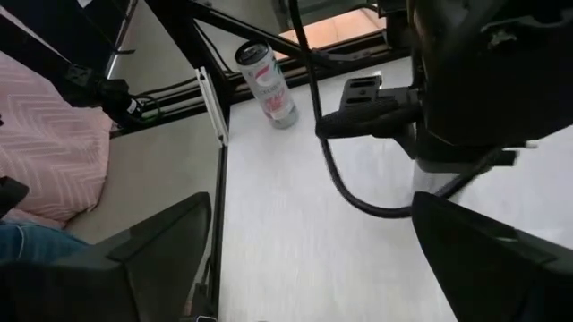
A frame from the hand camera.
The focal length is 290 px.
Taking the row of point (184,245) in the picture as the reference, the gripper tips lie above it.
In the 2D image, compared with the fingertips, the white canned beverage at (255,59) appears higher.
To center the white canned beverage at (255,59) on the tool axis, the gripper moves 5.4 cm left and 4.3 cm up.
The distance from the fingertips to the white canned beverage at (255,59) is 35.5 cm.
